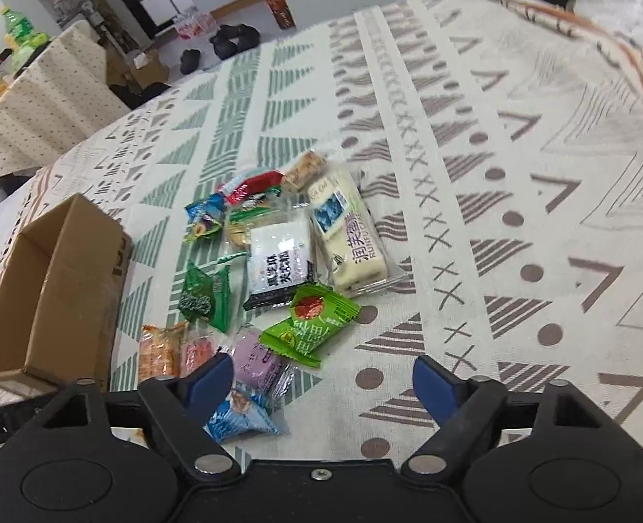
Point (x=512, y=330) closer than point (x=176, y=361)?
Yes.
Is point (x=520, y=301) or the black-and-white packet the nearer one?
Point (x=520, y=301), I think.
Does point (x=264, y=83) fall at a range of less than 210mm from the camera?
No.
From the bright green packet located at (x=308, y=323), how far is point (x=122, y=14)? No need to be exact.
Approximately 3544mm.
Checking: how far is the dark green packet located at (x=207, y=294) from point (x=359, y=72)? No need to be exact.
Around 320mm, point to point.
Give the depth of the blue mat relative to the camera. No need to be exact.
I can't spot any blue mat.
